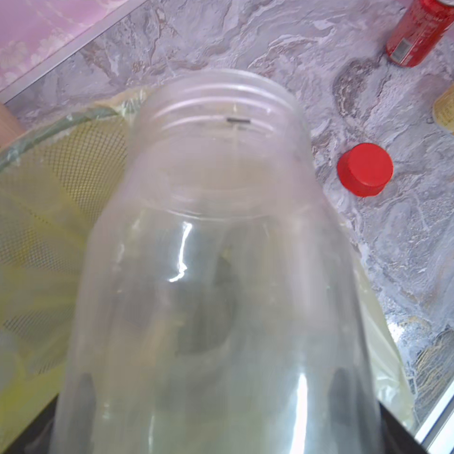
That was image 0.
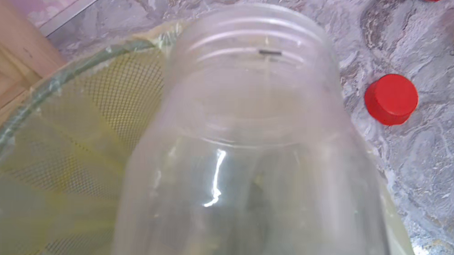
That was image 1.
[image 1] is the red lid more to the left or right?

right

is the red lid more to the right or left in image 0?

right

